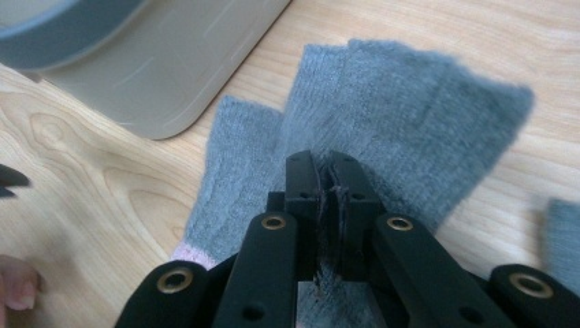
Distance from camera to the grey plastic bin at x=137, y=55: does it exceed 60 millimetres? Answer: Yes
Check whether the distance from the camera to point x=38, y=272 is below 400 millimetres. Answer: Yes
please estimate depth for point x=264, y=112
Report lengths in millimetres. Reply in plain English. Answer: In this image, the depth of point x=264, y=112 is roughly 166 millimetres.
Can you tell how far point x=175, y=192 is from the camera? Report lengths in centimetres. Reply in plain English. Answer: The estimated depth of point x=175, y=192 from the camera is 16.4 centimetres.
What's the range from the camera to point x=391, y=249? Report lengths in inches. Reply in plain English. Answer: Point x=391, y=249 lies at roughly 2.4 inches from the camera.
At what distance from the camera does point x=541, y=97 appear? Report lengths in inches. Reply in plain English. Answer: Point x=541, y=97 is at a depth of 5.5 inches.
